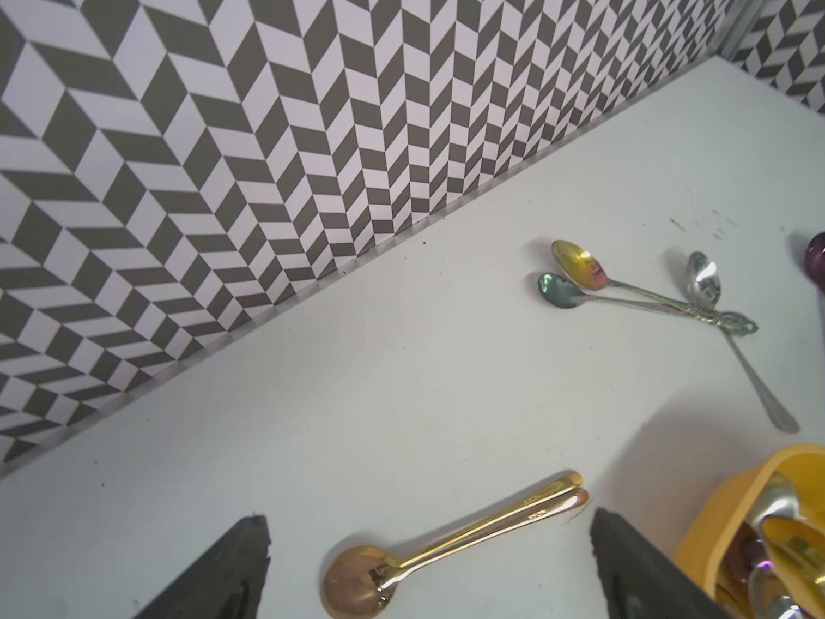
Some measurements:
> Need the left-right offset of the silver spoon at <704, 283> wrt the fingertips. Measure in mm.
Right by 302 mm
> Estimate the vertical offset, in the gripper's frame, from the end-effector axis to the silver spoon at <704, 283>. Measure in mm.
Down by 55 mm
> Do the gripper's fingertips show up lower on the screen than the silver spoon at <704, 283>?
Yes
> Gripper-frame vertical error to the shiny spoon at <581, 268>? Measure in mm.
Down by 41 mm
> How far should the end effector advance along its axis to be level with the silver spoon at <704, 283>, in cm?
27.6 cm
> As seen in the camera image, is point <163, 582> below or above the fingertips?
Below
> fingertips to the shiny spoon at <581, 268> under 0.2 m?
No
